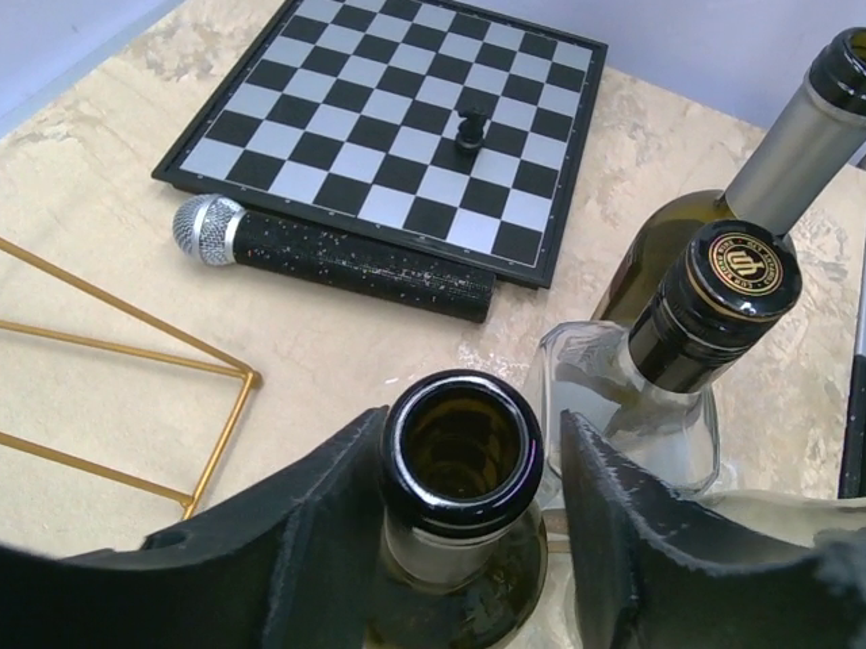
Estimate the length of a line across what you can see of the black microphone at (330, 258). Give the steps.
True size ≈ 22.3 cm
Edges: (175, 220), (490, 298)
Apparent size = √((490 − 175)² + (298 − 220)²) = 325 px
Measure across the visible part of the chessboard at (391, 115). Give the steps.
True size ≈ 31.5 cm
Edges: (231, 71), (578, 167)
Apparent size = √((578 − 231)² + (167 − 71)²) = 360 px
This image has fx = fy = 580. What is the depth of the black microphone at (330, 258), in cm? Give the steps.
Depth = focal length × true size / apparent size = 580 × 22.3 / 325 = 39.8 cm
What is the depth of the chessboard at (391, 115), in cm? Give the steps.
Depth = focal length × true size / apparent size = 580 × 31.5 / 360 = 50.8 cm
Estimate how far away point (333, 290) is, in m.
0.437
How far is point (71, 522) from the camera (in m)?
0.337
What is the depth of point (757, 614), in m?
0.042
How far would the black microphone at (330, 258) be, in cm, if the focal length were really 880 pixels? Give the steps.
Depth = focal length × true size / apparent size = 880 × 22.3 / 325 = 60.4 cm
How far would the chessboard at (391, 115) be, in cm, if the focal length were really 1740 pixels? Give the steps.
Depth = focal length × true size / apparent size = 1740 × 31.5 / 360 = 152.2 cm
